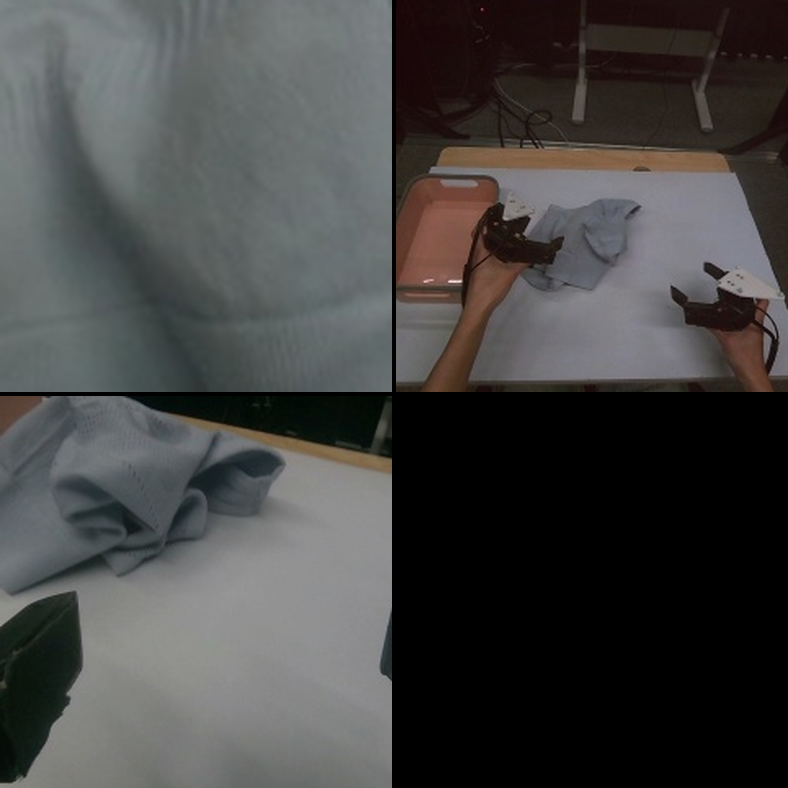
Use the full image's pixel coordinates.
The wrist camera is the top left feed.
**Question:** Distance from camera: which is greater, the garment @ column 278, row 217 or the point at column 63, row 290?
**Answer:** the point at column 63, row 290

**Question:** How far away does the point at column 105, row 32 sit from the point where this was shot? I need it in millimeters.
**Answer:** 192 mm

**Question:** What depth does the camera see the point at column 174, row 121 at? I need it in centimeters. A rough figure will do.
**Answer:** 17 cm

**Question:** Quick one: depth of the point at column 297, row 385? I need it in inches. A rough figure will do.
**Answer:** 6 in

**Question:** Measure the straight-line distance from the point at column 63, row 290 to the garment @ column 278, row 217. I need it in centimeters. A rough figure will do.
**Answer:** 5 cm

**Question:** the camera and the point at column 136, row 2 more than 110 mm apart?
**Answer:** yes

